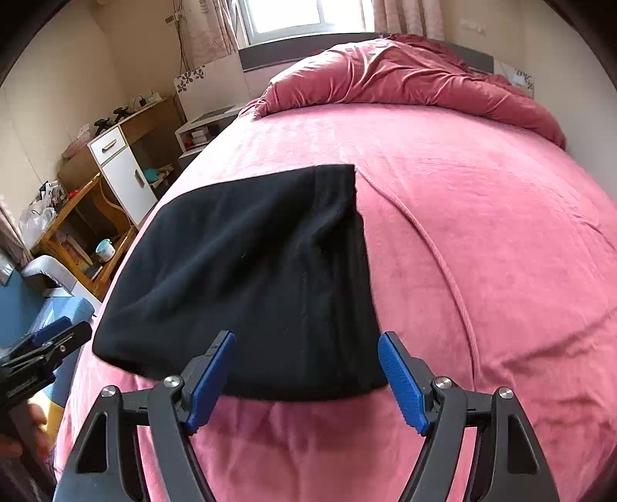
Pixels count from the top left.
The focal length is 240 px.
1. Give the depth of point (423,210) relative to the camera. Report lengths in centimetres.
29.8 centimetres.
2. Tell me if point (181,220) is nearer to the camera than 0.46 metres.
Yes.
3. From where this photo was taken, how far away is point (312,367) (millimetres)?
135 millimetres.
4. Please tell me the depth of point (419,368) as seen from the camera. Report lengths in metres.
0.080 metres.
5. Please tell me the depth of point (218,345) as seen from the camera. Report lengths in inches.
3.8 inches.
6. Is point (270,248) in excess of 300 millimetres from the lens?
No.
